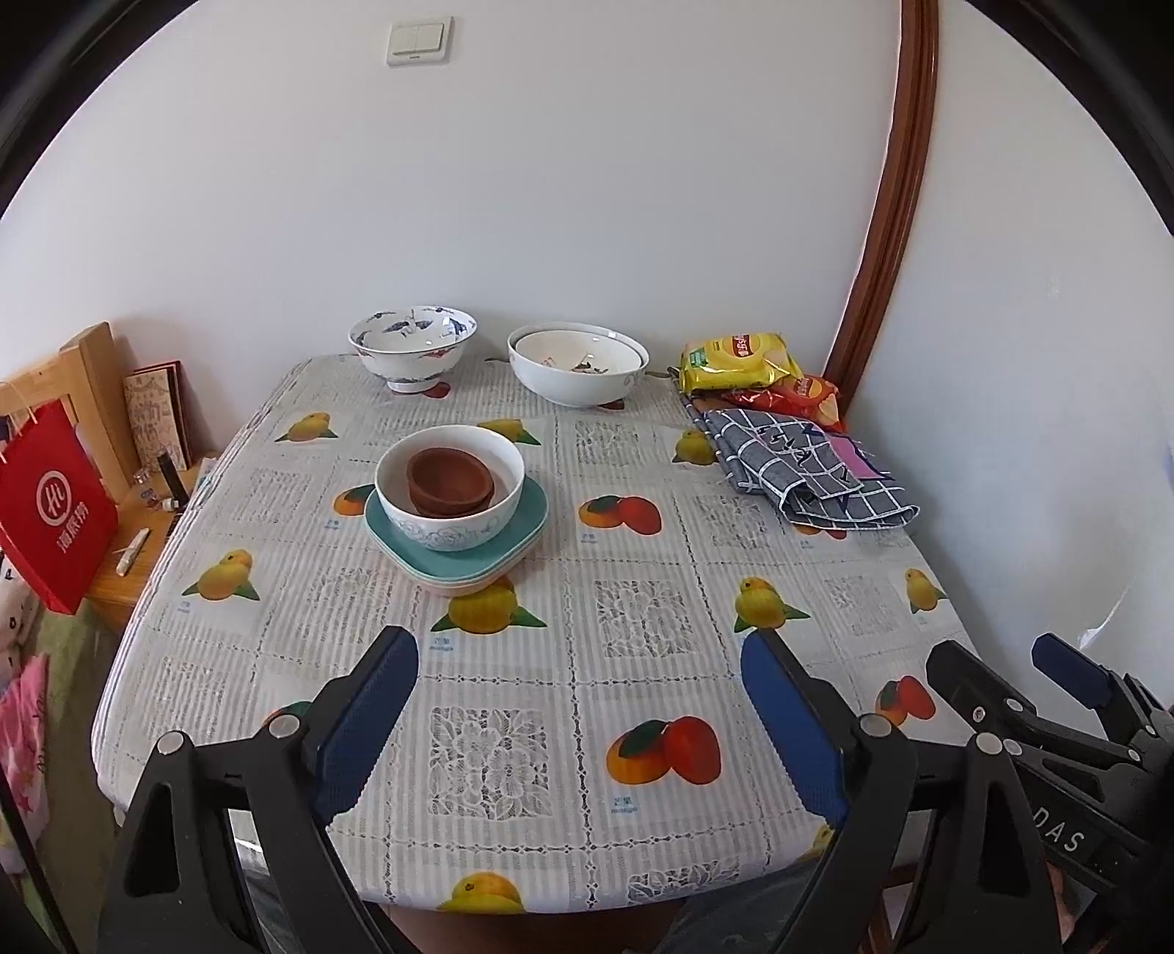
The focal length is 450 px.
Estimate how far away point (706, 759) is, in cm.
27.3
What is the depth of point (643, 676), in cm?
31.7
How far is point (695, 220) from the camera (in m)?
0.58
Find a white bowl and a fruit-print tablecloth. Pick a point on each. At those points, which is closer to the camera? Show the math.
White bowl: at (470, 523), depth ≈ 31.6 cm
Fruit-print tablecloth: at (646, 617), depth ≈ 35.8 cm
Depths: 31.6 < 35.8
Answer: white bowl
